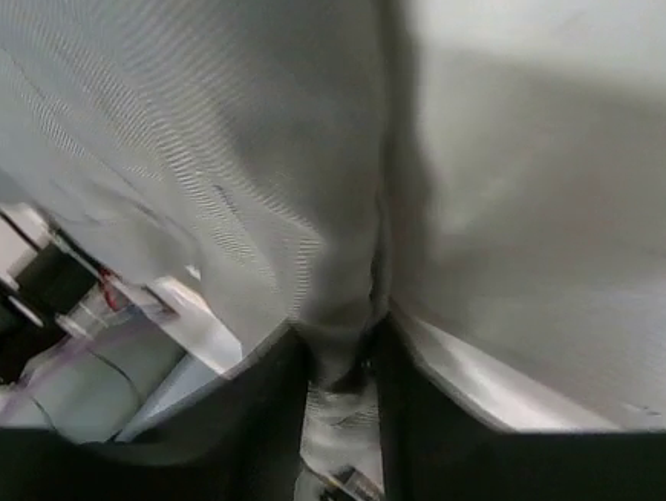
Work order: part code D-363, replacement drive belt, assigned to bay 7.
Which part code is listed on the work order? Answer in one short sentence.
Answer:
The part code listed is D-363.
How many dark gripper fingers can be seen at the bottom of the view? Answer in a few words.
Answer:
Two dark fingers
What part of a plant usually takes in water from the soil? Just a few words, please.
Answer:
The roots
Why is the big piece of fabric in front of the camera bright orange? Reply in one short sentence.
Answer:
The fabric isn't bright orange; it is grey.
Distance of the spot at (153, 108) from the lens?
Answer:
12.6 centimetres.
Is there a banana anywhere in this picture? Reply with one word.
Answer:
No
